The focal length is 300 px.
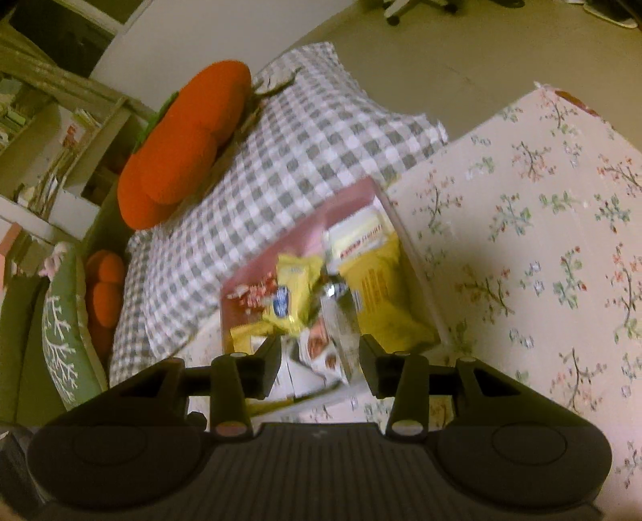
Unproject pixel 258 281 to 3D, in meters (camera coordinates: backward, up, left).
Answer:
(-0.393, -0.013, 0.080)

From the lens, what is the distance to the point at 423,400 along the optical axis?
0.07m

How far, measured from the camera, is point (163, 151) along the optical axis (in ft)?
1.27

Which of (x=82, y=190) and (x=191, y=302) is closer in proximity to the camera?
(x=191, y=302)

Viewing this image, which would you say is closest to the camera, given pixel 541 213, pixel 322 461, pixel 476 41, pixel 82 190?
pixel 322 461

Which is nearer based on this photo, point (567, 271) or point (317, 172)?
point (567, 271)

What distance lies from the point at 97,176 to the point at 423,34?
6.238 feet

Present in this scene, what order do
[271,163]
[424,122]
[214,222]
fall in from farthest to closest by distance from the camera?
[214,222]
[271,163]
[424,122]

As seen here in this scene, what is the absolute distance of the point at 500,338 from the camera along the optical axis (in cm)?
20.7

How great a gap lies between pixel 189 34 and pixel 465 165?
2.04m

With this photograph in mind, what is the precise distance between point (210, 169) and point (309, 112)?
7.49 inches

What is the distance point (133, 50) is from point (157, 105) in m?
0.49

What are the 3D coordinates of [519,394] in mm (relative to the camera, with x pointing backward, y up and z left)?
(-60, -32, -53)

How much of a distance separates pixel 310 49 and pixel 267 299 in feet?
2.03

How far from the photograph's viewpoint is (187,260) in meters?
0.44

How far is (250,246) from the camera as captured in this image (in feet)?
1.29

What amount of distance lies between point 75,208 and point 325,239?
4.275 ft

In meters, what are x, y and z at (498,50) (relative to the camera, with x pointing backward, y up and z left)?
(-0.693, 0.796, -0.647)

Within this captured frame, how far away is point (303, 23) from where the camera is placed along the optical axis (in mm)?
1480

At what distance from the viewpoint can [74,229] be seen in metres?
1.07

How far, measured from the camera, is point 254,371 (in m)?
0.10

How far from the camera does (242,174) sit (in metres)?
0.41

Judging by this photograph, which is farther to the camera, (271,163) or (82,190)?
(82,190)
